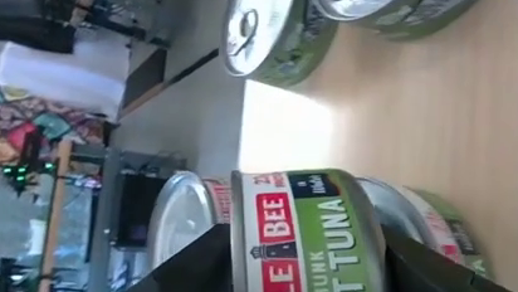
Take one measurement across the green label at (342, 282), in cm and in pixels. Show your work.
Physical size ≈ 1.3 cm
Edges: (306, 287), (371, 279)
Size in the image = sqrt((371 - 306)^2 + (287 - 279)^2) = 65 px
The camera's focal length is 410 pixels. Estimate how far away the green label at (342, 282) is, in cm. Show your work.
Distance from the camera = focal length * physical size / size in the image = 410 * 1.3 / 65 = 8.2 cm
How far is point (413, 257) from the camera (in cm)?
8.3
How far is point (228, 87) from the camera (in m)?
2.600
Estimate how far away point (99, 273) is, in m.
2.793
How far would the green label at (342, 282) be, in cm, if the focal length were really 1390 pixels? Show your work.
Distance from the camera = focal length * physical size / size in the image = 1390 * 1.3 / 65 = 27.8 cm
